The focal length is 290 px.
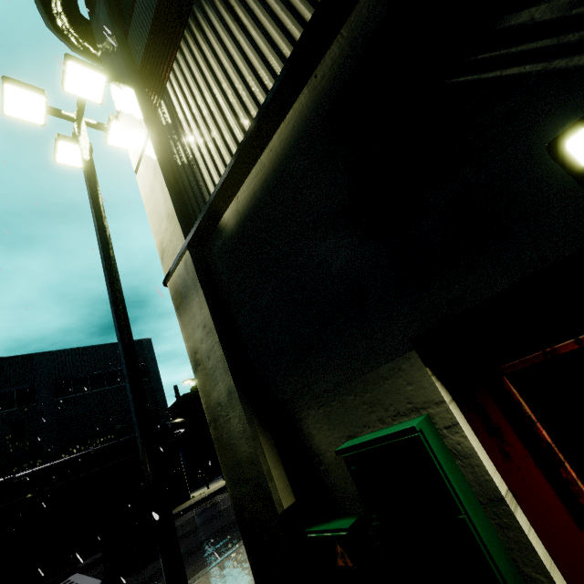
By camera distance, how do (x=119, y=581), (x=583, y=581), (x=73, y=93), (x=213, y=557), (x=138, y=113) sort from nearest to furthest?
(x=583, y=581)
(x=138, y=113)
(x=73, y=93)
(x=213, y=557)
(x=119, y=581)

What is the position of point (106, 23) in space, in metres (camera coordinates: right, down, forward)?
(-4.25, -6.15, 6.68)

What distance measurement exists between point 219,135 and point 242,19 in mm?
1273

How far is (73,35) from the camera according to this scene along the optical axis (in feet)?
25.8

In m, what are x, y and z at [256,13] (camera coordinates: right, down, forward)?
(-0.39, -3.11, 3.25)

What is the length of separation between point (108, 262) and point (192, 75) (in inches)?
128

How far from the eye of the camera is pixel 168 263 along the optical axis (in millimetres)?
4629

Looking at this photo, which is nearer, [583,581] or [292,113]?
[583,581]

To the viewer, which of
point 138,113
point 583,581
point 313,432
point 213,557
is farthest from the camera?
point 213,557

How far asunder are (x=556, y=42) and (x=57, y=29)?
11.3 meters

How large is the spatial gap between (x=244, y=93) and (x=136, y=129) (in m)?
3.18

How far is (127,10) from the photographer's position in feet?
21.8

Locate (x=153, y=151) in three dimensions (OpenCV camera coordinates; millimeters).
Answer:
(-2328, -2374, 4918)

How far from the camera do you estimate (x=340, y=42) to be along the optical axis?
2.49 metres

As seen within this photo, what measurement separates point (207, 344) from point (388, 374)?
242cm

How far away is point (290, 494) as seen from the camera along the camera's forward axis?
3045 millimetres

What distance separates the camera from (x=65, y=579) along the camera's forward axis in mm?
16469

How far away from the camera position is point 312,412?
9.32ft

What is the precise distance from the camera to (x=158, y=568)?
10.2 metres

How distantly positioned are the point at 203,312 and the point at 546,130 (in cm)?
363

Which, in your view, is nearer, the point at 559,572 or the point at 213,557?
the point at 559,572

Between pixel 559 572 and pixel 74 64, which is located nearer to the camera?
pixel 559 572

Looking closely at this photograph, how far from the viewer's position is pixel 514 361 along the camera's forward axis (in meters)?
1.79
